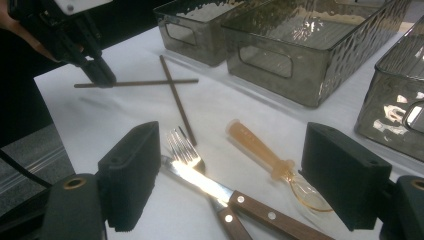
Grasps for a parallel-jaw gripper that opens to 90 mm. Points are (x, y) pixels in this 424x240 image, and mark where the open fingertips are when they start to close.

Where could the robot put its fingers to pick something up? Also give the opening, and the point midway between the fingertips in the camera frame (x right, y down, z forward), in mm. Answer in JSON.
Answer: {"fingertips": [[233, 162], [272, 131]], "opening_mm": 59, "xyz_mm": [45, 28, 233]}

